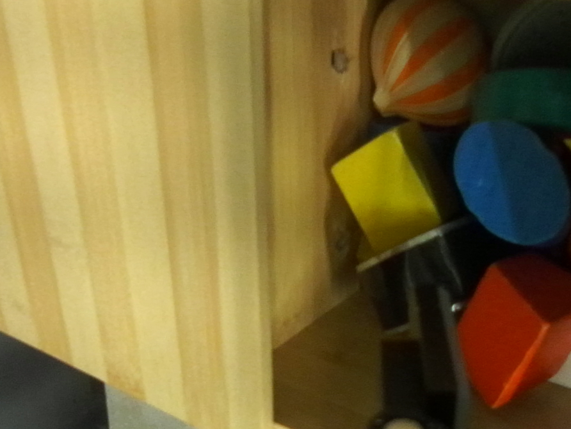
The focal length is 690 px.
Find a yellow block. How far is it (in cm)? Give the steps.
Pixel: (389, 177)
Opposite edges: (351, 209), (438, 165)
Size in the image = sqrt((438 - 351)^2 + (209 - 165)^2) = 97 px
True size ≈ 3.5 cm
Depth = focal length * true size / size in the image = 690 * 3.5 / 97 = 24.9 cm
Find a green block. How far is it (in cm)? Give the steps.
Pixel: (530, 95)
Opposite edges: (543, 125), (550, 68)
Size in the image = sqrt((550 - 543)^2 + (125 - 68)^2) = 57 px
True size ≈ 1.6 cm
Depth = focal length * true size / size in the image = 690 * 1.6 / 57 = 19.4 cm
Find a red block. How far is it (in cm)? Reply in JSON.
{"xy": [522, 324], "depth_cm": 21.0}
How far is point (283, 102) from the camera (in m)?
0.209
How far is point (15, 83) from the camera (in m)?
0.238
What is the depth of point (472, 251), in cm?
24.2
